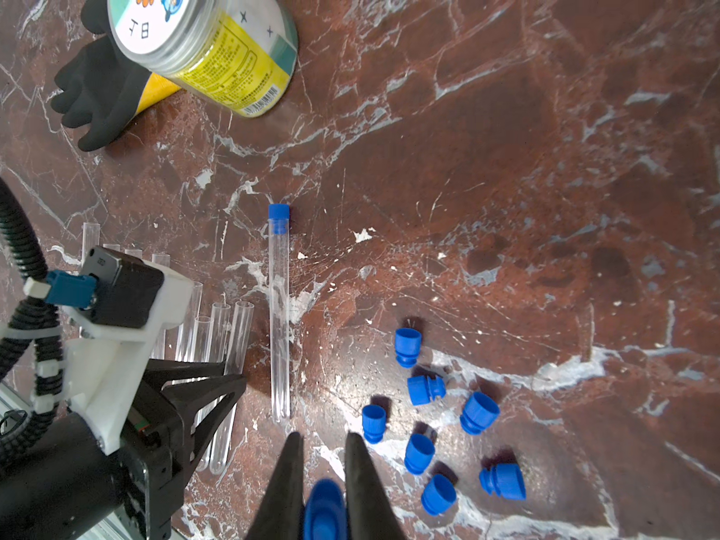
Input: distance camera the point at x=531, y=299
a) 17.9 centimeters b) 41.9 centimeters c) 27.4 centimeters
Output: a
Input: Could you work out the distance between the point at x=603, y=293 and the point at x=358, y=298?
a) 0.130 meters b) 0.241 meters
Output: a
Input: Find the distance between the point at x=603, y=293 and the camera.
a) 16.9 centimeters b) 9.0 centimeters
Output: a
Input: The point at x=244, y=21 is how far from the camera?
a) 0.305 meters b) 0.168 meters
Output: b
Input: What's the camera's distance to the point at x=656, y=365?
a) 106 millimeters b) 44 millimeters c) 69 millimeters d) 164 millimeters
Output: d
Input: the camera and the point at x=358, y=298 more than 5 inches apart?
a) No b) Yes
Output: b
